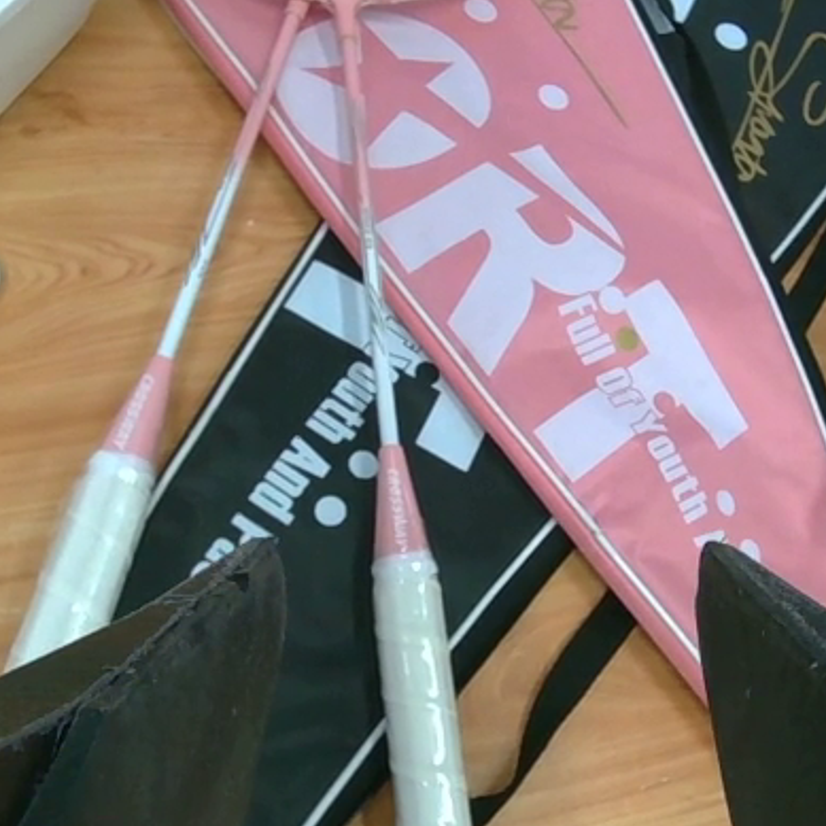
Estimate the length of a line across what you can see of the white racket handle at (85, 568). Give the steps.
Actual span ~ 2.5 cm
Edge pixels: (49, 554), (121, 582)
Apparent span = sqrt((121 - 49)**2 + (582 - 554)**2) = 77 px
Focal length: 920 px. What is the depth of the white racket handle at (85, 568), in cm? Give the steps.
Depth = focal length * actual span / apparent span = 920 * 2.5 / 77 = 29.9 cm
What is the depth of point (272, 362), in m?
0.38
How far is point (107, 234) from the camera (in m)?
0.39
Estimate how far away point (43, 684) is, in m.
0.09
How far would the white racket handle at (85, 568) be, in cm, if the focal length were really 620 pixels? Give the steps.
Depth = focal length * actual span / apparent span = 620 * 2.5 / 77 = 20.1 cm
